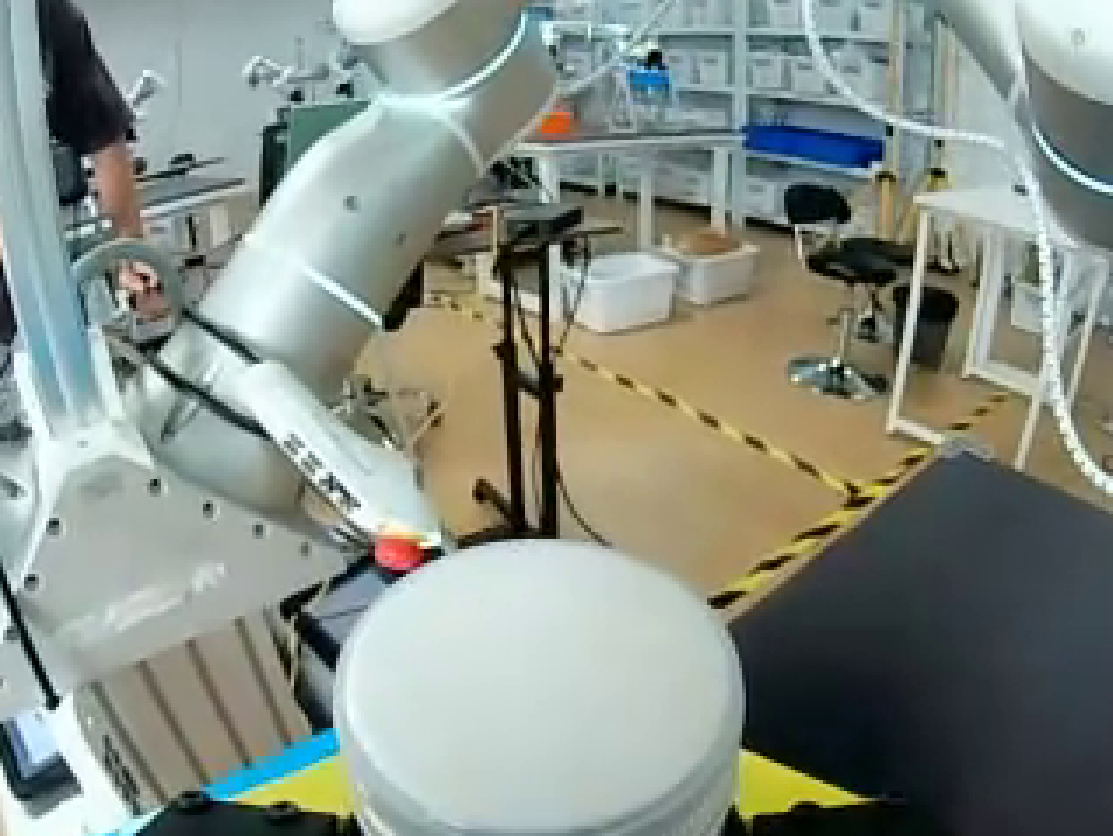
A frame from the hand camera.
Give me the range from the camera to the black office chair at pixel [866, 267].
approx. 2.20 m
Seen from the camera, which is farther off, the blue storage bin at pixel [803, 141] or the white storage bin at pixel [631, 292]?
the blue storage bin
